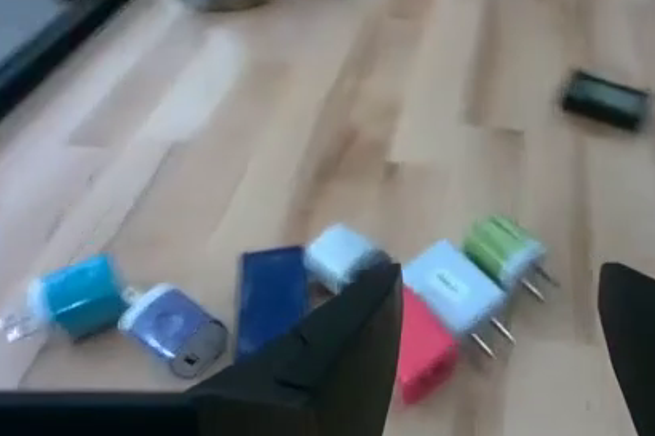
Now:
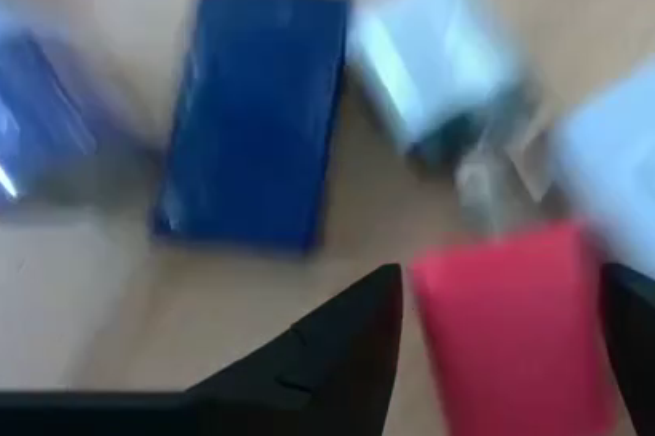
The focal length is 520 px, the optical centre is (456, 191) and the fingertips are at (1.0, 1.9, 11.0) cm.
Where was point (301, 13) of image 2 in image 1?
[284, 255]
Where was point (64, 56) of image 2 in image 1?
[190, 294]
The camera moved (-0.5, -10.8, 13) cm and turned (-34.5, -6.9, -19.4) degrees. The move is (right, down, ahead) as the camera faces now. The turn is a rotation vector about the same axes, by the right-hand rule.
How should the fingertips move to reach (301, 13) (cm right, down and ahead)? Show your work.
Same point in image 1: (284, 255)
Lens distortion: small
Corrected for the turn = (284, 255) rotated by (34.5, 6.9, 19.4) degrees = (377, -131)
Shift in y = -131 - 13 = -144 px
Pixels from centre = -131 - 191 = -322 px
Depth = (focal length * move down - pixels from centre * move ahead) / shift = (520 * (-10.8) - (-322) * 13) / (-144) = (-5616 - (-4186)) / (-144) = -1430 / (-144) = 9.9 cm
Right of the camera = (x - centre x) * depth / focal length = (301 - 456) * 9.9 / 520 = -3.0 cm
Down from the camera = (y - centre y) * depth / focal length = (13 - 191) * 9.9 / 520 = -3.4 cm
Offset = (right, down, depth) - fingertips = (-3.0, -3.4, 9.9) - (1.0, 1.9, 11.0) = (-4.0, -5.3, -1.1) cm
Is that point where the fingertips would close? no
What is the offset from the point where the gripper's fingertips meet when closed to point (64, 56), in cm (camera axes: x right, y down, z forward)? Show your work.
Same point in image 1: (190, 294)
Lens distortion: small
Corrected for the turn = (190, 294) rotated by (34.5, 6.9, 19.4) degrees = (276, -118)
Shift in x = 276 - 64 = 212 px
Pixels from centre = 276 - 456 = -180 px
Depth = (focal length * move right - pixels from centre * move ahead) / shift = (520 * (-0.5) - (-180) * 13) / 212 = (-260 - (-2340)) / 212 = 2080 / 212 = 9.8 cm
Right of the camera = (x - centre x) * depth / focal length = (64 - 456) * 9.8 / 520 = -7.4 cm
Down from the camera = (y - centre y) * depth / focal length = (56 - 191) * 9.8 / 520 = -2.5 cm
Offset = (right, down, depth) - fingertips = (-7.4, -2.5, 9.8) - (1.0, 1.9, 11.0) = (-8.4, -4.4, -1.2) cm
Is that point where the fingertips would close? no
